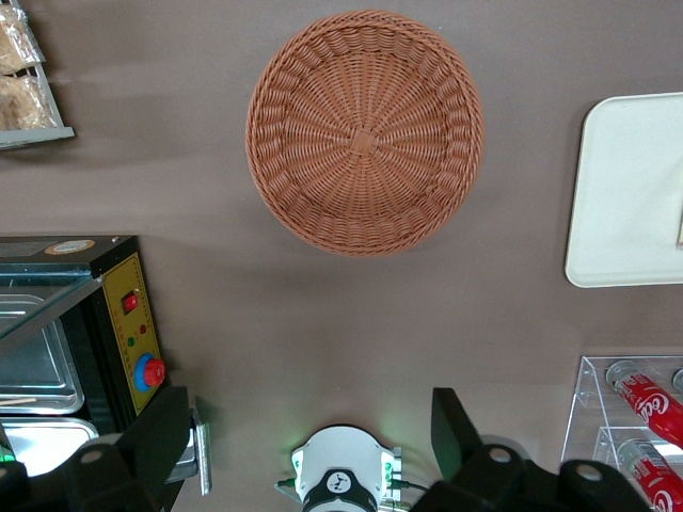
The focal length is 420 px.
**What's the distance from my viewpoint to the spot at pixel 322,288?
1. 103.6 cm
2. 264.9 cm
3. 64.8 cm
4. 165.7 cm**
3. 64.8 cm

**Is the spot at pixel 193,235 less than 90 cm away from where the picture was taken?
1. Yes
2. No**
1. Yes

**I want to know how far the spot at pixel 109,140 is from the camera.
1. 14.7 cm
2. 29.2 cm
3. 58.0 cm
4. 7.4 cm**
3. 58.0 cm

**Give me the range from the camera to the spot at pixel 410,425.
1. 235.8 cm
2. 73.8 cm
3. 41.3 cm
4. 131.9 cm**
2. 73.8 cm

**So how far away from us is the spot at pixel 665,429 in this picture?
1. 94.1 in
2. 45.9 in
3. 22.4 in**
3. 22.4 in

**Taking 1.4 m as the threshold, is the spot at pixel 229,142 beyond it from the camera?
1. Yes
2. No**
2. No

